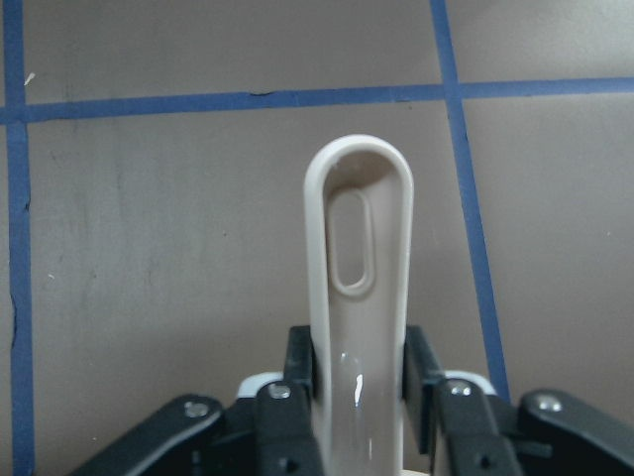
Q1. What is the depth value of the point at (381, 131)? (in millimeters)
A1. 262 mm

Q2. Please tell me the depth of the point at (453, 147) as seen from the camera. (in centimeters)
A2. 26.5 cm

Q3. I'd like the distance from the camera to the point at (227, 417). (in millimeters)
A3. 109 mm

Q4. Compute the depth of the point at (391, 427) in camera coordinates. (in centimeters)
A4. 15.5 cm

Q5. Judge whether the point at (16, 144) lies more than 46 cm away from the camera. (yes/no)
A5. no

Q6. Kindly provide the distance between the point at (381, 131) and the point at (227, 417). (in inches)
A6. 7.6 in

